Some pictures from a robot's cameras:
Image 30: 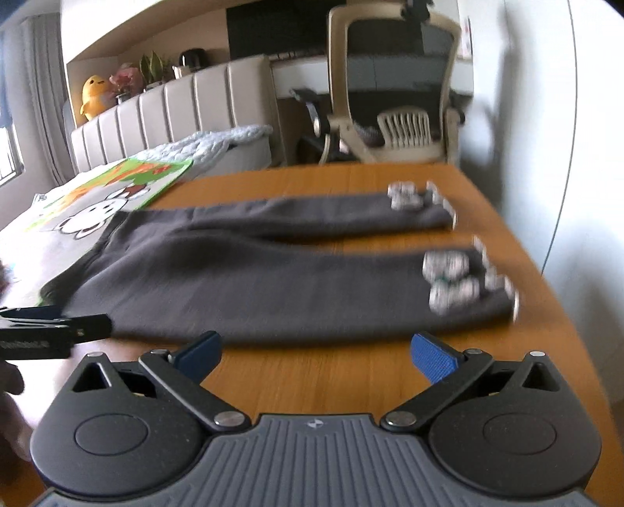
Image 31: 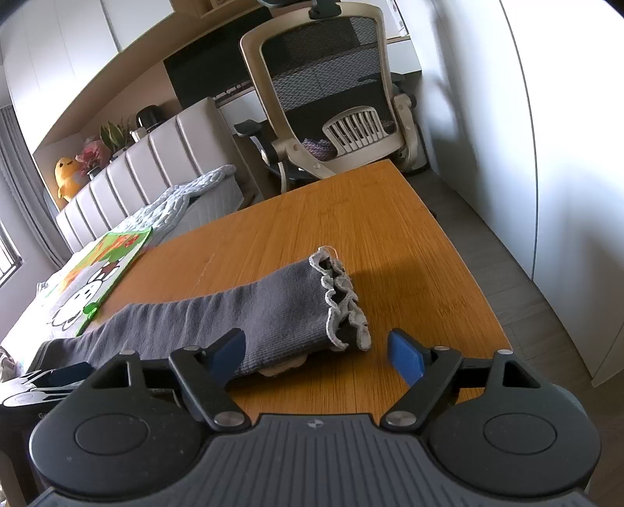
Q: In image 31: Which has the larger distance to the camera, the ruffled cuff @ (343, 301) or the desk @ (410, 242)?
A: The desk
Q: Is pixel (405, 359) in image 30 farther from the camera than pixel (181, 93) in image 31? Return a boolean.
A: False
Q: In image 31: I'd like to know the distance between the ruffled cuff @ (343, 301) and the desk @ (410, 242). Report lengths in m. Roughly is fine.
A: About 0.10m
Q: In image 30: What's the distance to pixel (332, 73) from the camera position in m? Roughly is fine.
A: About 0.67m
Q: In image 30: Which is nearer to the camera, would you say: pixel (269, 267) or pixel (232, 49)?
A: Pixel (269, 267)
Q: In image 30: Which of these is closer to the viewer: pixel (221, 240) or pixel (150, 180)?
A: Pixel (221, 240)
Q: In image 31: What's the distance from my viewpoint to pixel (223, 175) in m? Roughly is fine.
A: About 1.03m
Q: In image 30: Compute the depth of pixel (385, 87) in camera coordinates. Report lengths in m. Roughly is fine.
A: About 0.74m
